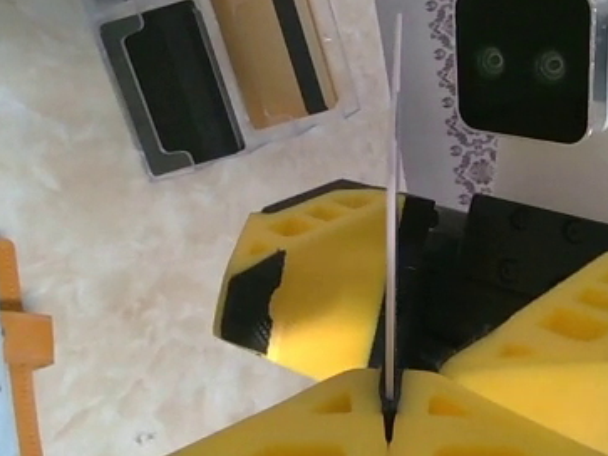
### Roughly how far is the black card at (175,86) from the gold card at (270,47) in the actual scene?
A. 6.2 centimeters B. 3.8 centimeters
A. 6.2 centimeters

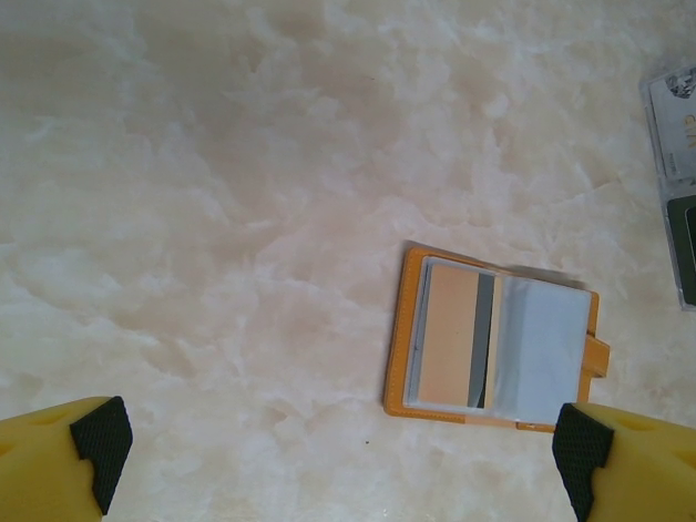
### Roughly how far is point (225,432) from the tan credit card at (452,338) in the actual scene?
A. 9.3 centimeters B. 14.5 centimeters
B. 14.5 centimeters

